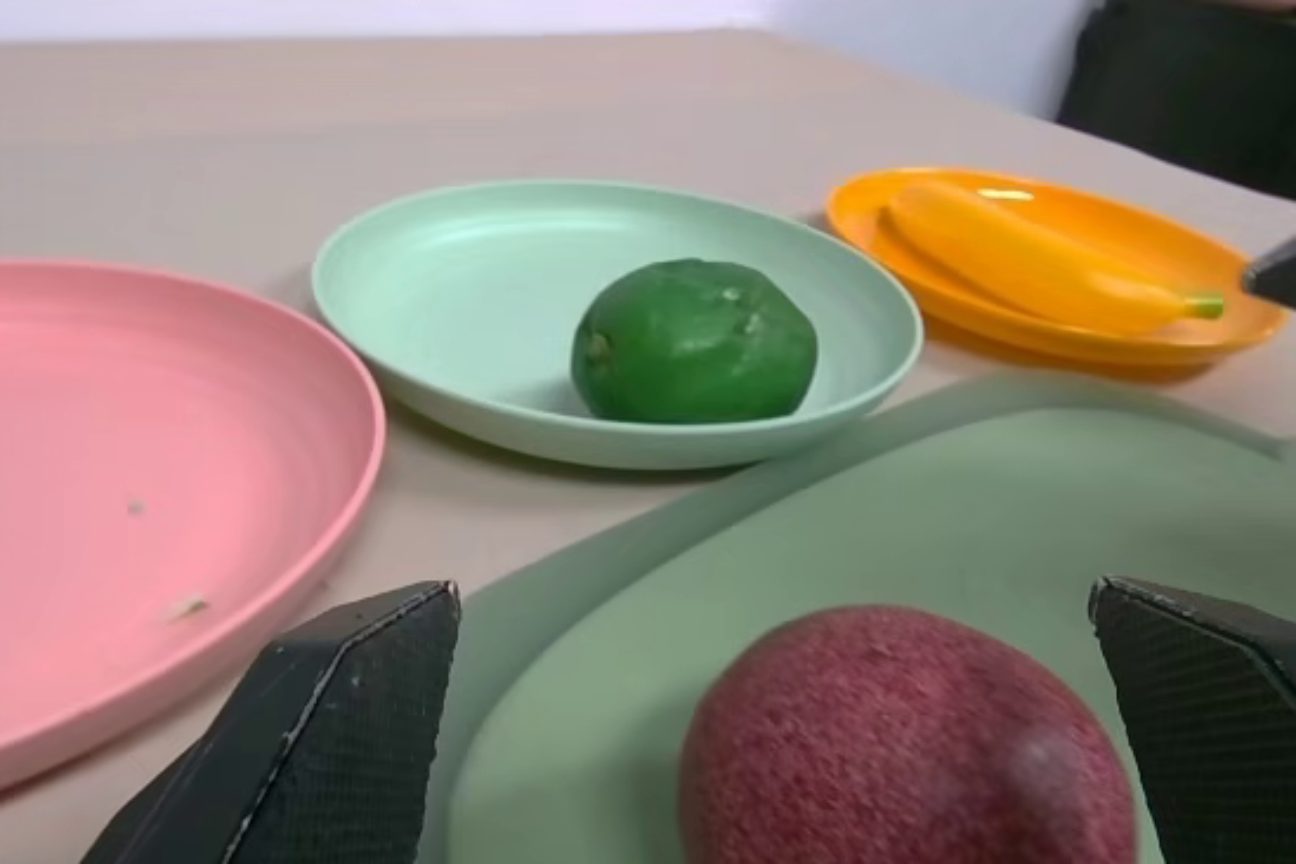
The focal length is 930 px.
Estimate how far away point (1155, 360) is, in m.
0.328
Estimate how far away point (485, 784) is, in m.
0.160
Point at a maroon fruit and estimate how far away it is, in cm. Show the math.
Pixel: (907, 808)
Opposite edges: (681, 826), (1134, 826)
Span in pixels = 1134 - 681 = 453 px
Actual span ≈ 5.7 cm
Distance = focal length * actual span / span in pixels = 930 * 5.7 / 453 = 11.7 cm
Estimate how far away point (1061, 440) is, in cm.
29.3
